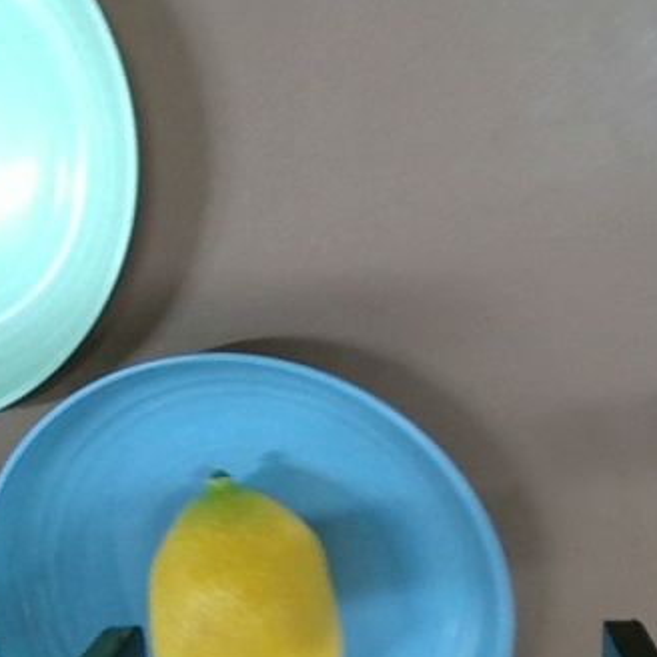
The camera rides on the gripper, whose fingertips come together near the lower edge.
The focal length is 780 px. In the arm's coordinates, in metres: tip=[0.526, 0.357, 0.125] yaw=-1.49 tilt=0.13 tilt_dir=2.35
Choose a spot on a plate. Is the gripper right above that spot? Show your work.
Plate: pixel (403, 531)
Going straight down, the gripper lands at: (422, 467)
Gap right in the image ~ -0.007 m
Gap up in the image ~ -0.027 m
Image right, in the arm's axes = (cos(yaw), sin(yaw)) = (cos(-1.49), sin(-1.49)) = (0.081, -0.997)
Image up, in the arm's axes = (-sin(yaw), cos(yaw)) = (0.997, 0.081)
Move = gap right * image right + gap up * image up = -0.007 * (0.081, -0.997) + (-0.027) * (0.997, 0.081) = (-0.027, 0.005) m
Goal = tip + move = (0.526, 0.357) + (-0.027, 0.005) = (0.499, 0.362) m
Length of the move = sqrt((-0.027)**2 + 0.005**2) = 0.027 m
Lined up (within 0.02 m)? 0.027 >= 0.02, so no
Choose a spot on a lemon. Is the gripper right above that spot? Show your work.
Lemon: pixel (243, 613)
Going straight down, the gripper lands at: (422, 467)
Gap right in the image ~ -0.051 m
Gap up in the image ~ -0.033 m
Image right, in the arm's axes = (cos(yaw), sin(yaw)) = (cos(-1.49), sin(-1.49)) = (0.081, -0.997)
Image up, in the arm's axes = (-sin(yaw), cos(yaw)) = (0.997, 0.081)
Move = gap right * image right + gap up * image up = -0.051 * (0.081, -0.997) + (-0.033) * (0.997, 0.081) = (-0.037, 0.048) m
Goal = tip + move = (0.526, 0.357) + (-0.037, 0.048) = (0.489, 0.405) m
Length of the move = sqrt((-0.037)**2 + 0.048**2) = 0.061 m
Lined up (within 0.02 m)? 0.061 >= 0.02, so no
